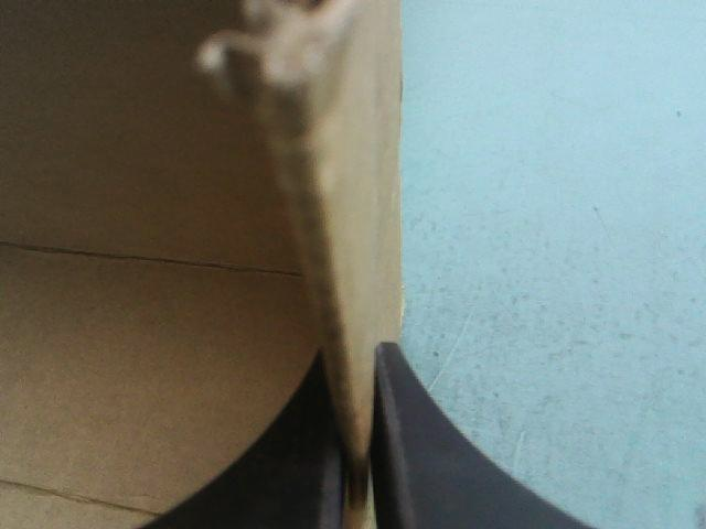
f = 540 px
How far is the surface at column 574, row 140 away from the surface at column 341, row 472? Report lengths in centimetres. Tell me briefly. Best guess: 28.7 cm.
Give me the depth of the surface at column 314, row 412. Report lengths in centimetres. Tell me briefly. 8.8 cm from the camera.
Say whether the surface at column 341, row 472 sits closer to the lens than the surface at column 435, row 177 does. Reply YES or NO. YES
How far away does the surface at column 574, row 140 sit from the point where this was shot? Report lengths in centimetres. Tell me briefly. Depth: 31.5 cm.
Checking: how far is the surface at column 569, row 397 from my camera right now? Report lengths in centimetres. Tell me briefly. About 24.2 cm.
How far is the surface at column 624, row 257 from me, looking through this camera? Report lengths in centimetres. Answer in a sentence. That's 27.5 cm.
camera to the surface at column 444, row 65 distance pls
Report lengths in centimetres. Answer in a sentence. The depth is 35.3 cm.
